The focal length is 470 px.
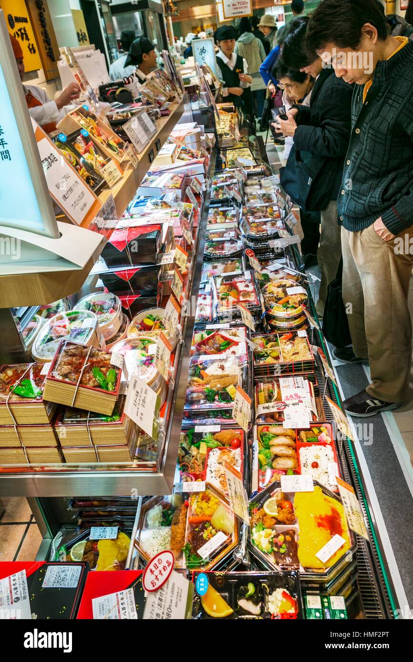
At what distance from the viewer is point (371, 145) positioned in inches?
92.9

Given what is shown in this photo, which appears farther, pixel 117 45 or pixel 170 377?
pixel 117 45

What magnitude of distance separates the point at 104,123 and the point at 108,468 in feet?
4.83

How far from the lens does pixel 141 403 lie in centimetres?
131

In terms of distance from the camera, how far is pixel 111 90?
297 cm

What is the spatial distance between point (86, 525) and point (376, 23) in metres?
2.54

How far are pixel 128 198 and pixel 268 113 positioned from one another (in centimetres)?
738

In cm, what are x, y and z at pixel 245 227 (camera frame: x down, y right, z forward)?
(-88, 33, 402)

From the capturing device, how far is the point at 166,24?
1314cm

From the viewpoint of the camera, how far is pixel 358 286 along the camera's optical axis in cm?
304

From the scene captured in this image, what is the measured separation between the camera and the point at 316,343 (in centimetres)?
277

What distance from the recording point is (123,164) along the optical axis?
1.97 meters

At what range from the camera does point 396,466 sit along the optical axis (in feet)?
8.29

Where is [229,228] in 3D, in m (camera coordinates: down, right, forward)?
(-0.86, 0.19, 3.97)

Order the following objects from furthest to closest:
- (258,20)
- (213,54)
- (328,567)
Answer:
(258,20) → (213,54) → (328,567)

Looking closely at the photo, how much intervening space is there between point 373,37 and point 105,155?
1.38 metres

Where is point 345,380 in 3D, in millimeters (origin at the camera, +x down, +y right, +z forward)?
(347, 969, 3297)

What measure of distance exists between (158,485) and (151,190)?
89.4 inches

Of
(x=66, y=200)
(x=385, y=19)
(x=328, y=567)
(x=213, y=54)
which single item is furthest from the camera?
(x=213, y=54)

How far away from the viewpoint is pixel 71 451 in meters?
1.32
